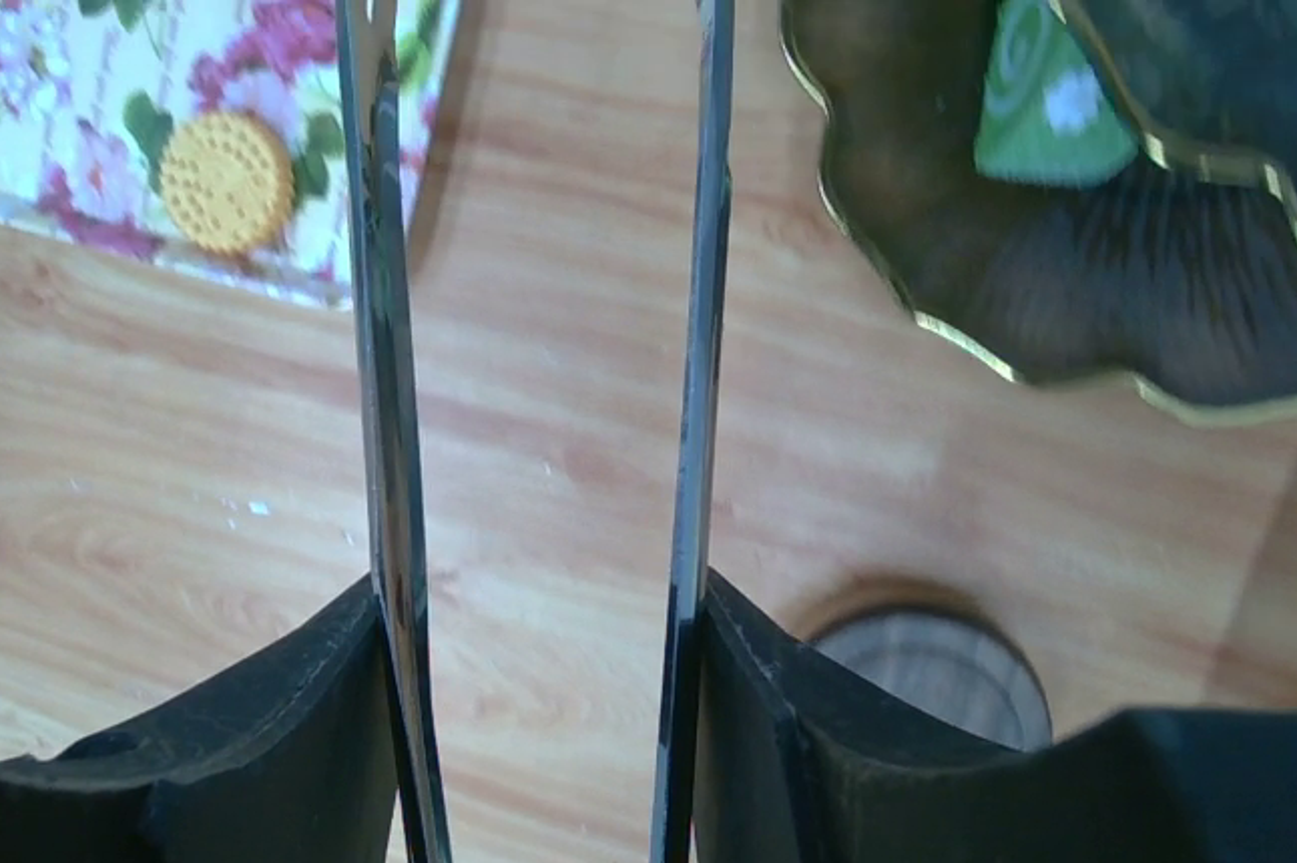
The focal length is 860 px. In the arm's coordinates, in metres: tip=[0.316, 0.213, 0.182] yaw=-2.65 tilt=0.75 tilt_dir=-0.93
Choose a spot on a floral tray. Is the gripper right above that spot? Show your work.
Floral tray: pixel (35, 95)
Going straight down, the gripper lands at: (599, 464)
Gap right in the image ≈ -0.210 m
Gap up in the image ≈ 0.139 m
Image right, in the arm's axes = (cos(yaw), sin(yaw)) = (cos(-2.65), sin(-2.65)) = (-0.882, -0.472)
Image up, in the arm's axes = (-sin(yaw), cos(yaw)) = (0.472, -0.882)
Move = gap right × image right + gap up × image up = -0.210 × (-0.882, -0.472) + 0.139 × (0.472, -0.882) = (0.251, -0.023) m
New position = tip + move = (0.316, 0.213) + (0.251, -0.023) = (0.567, 0.190) m
Length of the move = √(0.251² + (-0.023)²) = 0.252 m
Lined up (within 0.02 m)? 0.252 ≥ 0.02, so no
